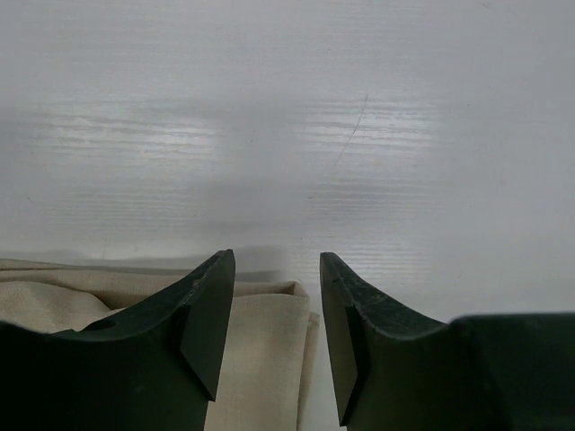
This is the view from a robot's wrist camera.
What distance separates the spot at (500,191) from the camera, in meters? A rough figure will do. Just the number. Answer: 0.23
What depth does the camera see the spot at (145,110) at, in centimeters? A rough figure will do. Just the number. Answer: 19
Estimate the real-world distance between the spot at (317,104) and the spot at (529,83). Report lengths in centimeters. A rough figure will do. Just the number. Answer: 13
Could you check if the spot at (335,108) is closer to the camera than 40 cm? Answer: yes
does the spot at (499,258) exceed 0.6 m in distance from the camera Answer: no
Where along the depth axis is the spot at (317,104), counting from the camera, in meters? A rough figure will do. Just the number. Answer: 0.20
